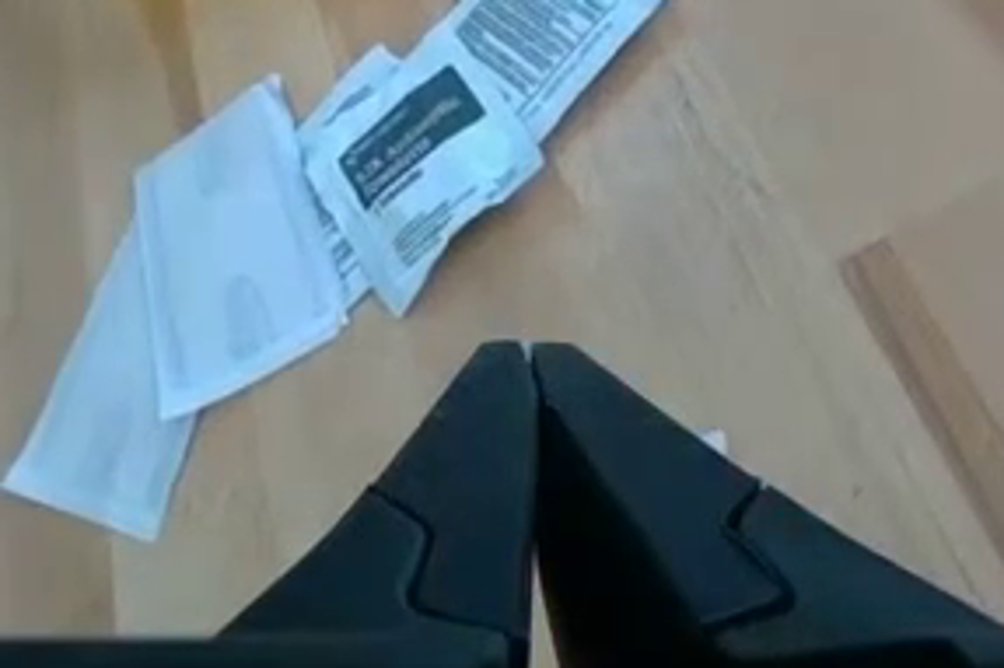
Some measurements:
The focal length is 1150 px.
Question: Not the length, the width: how wide is the thin white packet at <428, 152>? No need to be exact.
Answer: 0.05 metres.

Question: What depth would a depth sensor at the camera report for the thin white packet at <428, 152>?
A) 0.27 metres
B) 0.39 metres
Answer: A

